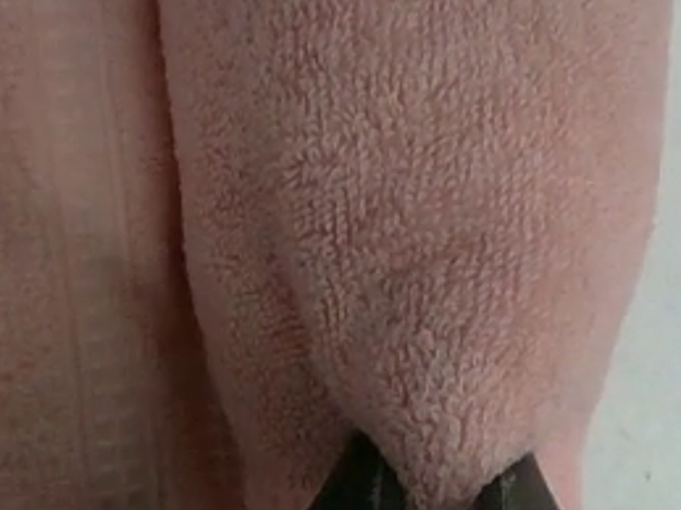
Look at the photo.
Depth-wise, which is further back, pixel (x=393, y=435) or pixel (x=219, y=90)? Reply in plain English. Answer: When pixel (x=393, y=435) and pixel (x=219, y=90) are compared by camera distance, the farther is pixel (x=219, y=90).
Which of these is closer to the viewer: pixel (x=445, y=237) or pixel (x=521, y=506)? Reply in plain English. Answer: From the camera's viewpoint, the closer of pixel (x=445, y=237) and pixel (x=521, y=506) is pixel (x=521, y=506).
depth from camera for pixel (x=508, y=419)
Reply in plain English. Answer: In this image, the depth of pixel (x=508, y=419) is roughly 12.9 cm.
